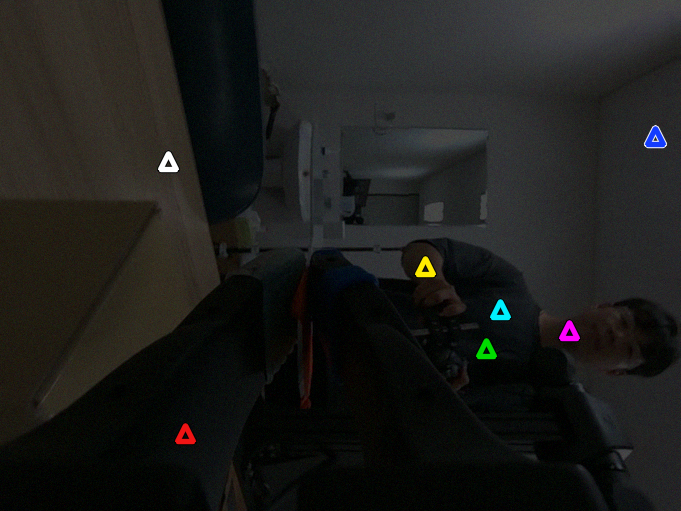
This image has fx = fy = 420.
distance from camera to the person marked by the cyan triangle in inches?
40.1 in
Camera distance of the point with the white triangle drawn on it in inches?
16.9 in
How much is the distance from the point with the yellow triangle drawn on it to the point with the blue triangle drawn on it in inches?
70.0 in
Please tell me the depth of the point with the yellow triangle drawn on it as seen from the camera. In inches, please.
38.5 in
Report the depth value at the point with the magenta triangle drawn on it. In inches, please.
39.3 in
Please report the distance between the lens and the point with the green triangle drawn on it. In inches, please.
39.6 in
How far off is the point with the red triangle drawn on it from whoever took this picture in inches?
2.7 in
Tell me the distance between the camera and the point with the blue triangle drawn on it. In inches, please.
78.9 in
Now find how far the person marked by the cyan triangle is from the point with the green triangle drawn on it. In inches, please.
4.0 in
